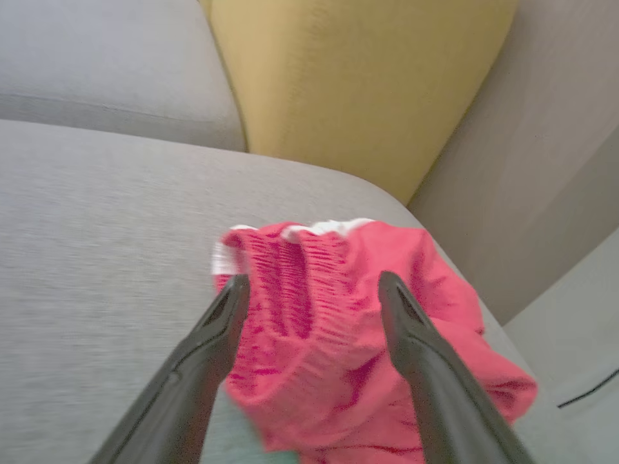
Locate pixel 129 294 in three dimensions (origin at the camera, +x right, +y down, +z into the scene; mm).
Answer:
(-100, 34, 172)

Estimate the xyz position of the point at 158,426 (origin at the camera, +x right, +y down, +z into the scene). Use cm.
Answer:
(-3.0, 3.9, 6.0)

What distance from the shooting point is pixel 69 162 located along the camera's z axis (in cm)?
25.3

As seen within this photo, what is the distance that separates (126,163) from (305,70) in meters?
0.266

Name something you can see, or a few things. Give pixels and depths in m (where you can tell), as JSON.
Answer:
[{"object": "grey seat", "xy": [57, 258], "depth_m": 0.176}, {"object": "garment", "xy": [340, 336]}]

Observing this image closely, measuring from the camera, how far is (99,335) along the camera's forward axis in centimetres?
15.0

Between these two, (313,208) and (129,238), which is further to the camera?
(313,208)

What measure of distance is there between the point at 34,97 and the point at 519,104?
64.5cm

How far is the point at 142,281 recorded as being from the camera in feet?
0.595

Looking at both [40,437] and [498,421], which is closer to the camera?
[498,421]

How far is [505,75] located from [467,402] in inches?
22.28

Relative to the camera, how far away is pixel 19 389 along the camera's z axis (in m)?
0.122

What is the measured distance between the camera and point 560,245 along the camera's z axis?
466 millimetres

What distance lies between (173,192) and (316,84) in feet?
0.874

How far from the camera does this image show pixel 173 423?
0.199 feet

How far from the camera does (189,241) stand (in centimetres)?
21.9

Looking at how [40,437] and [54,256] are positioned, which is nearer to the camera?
[40,437]

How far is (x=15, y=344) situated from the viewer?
13.4 centimetres
